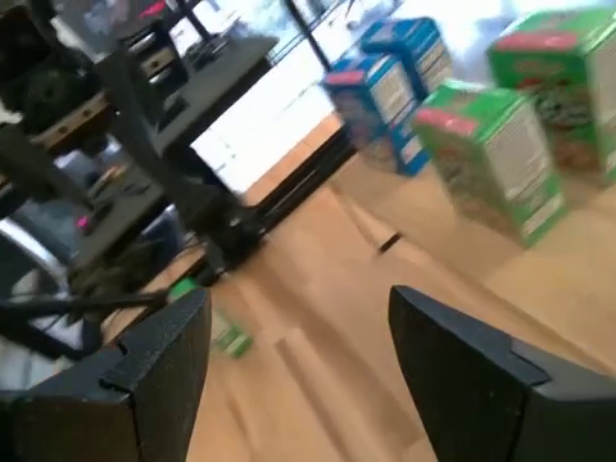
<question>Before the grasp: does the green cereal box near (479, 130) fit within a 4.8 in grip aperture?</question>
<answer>Yes.</answer>
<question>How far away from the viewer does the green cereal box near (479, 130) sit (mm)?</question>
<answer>Close to 252 mm.</answer>
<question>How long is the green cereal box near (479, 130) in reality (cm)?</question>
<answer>Around 13.5 cm long.</answer>
